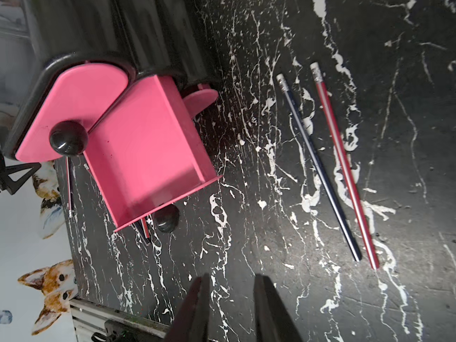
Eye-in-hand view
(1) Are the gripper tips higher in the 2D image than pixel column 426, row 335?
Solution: yes
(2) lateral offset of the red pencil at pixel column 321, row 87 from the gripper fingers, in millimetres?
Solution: right 83
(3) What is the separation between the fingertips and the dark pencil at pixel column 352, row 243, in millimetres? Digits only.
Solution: 176
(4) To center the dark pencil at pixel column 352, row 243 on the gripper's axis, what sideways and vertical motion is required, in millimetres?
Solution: right 113, down 85
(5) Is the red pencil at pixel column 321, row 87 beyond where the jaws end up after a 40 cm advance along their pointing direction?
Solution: no
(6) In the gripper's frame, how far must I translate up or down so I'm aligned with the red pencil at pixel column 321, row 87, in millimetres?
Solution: up 39
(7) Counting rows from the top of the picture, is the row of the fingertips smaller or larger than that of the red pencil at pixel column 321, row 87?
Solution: larger
